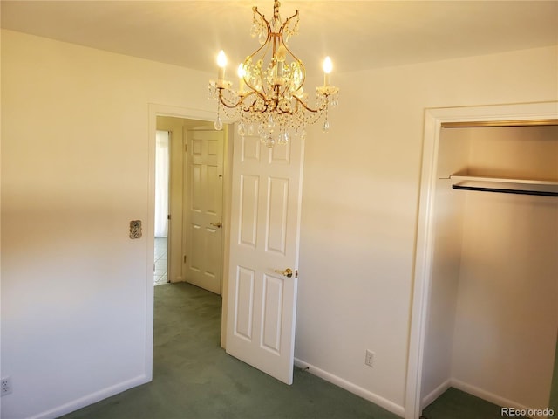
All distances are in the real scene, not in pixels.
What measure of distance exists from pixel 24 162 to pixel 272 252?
5.79 ft

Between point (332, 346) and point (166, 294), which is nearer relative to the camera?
point (332, 346)

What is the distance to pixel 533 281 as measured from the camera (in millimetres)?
2838

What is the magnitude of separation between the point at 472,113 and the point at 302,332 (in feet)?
6.88

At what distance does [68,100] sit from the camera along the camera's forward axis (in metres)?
2.49

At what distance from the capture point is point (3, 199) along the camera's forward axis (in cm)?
229

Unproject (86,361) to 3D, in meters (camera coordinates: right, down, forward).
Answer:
(-1.31, 1.04, 2.75)

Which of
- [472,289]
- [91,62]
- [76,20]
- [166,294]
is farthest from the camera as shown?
[166,294]

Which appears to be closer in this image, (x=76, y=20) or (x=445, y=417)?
(x=76, y=20)

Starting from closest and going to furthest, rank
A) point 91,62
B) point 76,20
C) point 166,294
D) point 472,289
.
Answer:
point 76,20, point 91,62, point 472,289, point 166,294

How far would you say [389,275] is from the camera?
9.23ft

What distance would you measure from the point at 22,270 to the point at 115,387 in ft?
3.63

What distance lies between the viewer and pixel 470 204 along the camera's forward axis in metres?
3.07

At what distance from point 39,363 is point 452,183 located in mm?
3010

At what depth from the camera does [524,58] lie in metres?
2.19

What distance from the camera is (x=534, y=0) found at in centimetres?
155

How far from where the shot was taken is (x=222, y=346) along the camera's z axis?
3662 mm

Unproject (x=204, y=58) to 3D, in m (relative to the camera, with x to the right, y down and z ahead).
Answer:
(-0.50, -1.00, 2.68)

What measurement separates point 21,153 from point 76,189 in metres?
0.37

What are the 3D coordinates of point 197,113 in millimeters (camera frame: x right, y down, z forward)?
(-632, -740, 3119)

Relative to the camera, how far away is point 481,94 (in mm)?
2340

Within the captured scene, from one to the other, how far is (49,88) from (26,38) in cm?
28
